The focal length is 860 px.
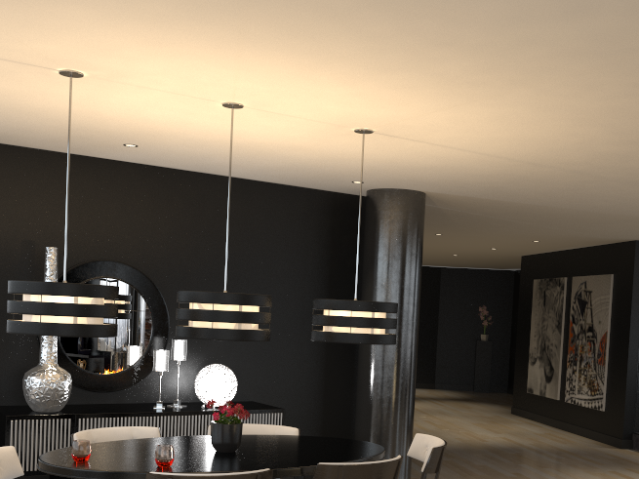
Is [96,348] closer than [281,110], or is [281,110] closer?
[281,110]

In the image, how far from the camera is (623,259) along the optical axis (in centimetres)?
1136

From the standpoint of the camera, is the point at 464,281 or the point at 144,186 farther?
the point at 464,281

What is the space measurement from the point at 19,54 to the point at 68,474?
2.02 metres

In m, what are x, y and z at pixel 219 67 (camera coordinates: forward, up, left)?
(4.29, 0.81, 0.47)

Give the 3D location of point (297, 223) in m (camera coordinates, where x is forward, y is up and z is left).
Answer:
(8.01, 0.14, 0.20)

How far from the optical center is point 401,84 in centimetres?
438

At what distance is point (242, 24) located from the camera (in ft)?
12.0

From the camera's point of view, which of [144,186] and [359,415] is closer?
[144,186]

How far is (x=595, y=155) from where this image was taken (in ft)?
19.2

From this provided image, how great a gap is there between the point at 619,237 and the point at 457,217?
8.53 ft

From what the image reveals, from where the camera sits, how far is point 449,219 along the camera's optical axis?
10.0m

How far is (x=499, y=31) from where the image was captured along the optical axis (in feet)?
11.5

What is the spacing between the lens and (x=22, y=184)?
22.1 feet

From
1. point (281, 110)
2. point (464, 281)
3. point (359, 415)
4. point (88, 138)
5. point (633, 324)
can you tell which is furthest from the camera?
point (464, 281)

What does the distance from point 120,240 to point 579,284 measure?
25.0ft

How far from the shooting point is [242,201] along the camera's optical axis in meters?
7.73

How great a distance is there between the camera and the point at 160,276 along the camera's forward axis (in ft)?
23.9

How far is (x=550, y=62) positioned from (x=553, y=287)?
391 inches

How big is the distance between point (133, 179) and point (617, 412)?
23.8 ft

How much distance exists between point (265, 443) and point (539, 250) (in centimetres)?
914

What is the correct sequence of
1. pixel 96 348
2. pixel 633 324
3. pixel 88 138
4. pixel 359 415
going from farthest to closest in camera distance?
pixel 633 324 > pixel 359 415 > pixel 96 348 > pixel 88 138

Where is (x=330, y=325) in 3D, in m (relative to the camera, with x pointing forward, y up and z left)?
(5.17, -0.52, -0.06)
